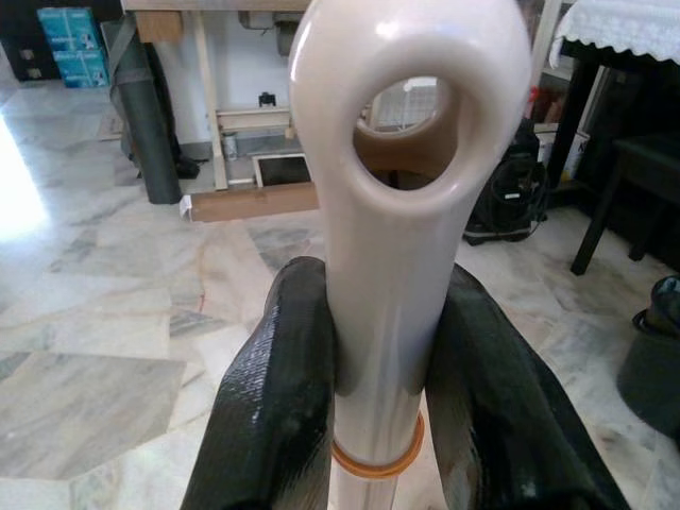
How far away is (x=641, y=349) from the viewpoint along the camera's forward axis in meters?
0.92

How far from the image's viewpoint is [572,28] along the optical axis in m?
1.29

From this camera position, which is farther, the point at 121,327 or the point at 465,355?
the point at 121,327

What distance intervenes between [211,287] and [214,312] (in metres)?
0.11

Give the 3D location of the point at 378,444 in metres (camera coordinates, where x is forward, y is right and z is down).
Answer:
(0.097, 0.007, 0.042)

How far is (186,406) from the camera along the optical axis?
3.017 feet

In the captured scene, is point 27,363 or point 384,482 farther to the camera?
point 27,363

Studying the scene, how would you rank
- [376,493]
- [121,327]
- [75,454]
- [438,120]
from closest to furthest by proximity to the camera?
[438,120], [376,493], [75,454], [121,327]

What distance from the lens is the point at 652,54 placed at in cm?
111.2

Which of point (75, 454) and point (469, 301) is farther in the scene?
point (75, 454)

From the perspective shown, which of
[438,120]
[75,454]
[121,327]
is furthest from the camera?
[121,327]

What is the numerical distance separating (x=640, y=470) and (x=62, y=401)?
119.4 centimetres

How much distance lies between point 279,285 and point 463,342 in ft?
0.11

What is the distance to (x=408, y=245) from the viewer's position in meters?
0.06

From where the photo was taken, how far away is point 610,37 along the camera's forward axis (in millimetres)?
1198

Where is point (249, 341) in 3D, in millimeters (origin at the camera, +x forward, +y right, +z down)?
(71, -16, 14)

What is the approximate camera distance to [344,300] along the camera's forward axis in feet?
0.23

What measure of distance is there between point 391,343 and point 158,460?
0.92 meters

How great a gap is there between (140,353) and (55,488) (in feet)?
1.01

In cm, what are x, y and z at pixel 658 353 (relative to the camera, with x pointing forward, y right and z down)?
(86.9, 62.6, 19.8)

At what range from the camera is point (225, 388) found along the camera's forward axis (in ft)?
0.20

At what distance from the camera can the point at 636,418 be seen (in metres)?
0.95

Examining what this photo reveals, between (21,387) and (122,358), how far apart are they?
20.2cm
